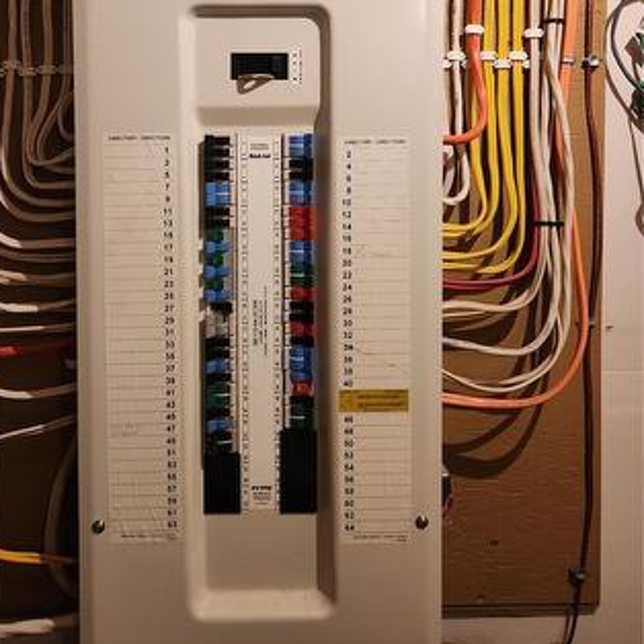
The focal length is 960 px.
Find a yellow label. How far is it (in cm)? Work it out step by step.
Location: (374, 400)
Endpoints: (341, 400), (407, 400)
Size in pixels = 407 - 341 = 66 px
Actual size ~ 6.9 cm
Distance from the camera = focal length * actual size / size in pixels = 960 * 6.9 / 66 = 100.4 cm
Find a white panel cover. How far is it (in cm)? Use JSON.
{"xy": [368, 87], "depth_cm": 100.4}
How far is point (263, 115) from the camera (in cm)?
101.8
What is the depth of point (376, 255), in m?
1.012
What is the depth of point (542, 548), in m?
1.177
